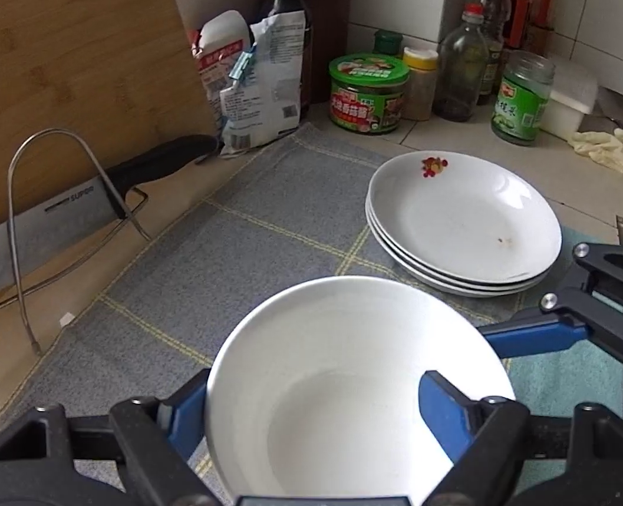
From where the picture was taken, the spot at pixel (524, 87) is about 51.2 cm away.
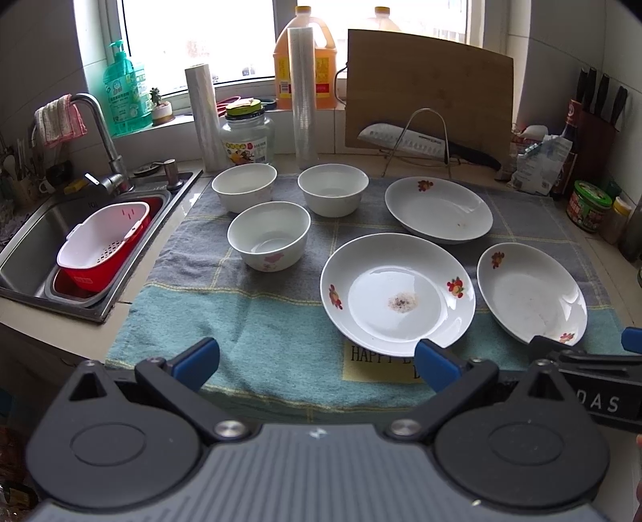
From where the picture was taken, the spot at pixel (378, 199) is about 51.2 cm away.
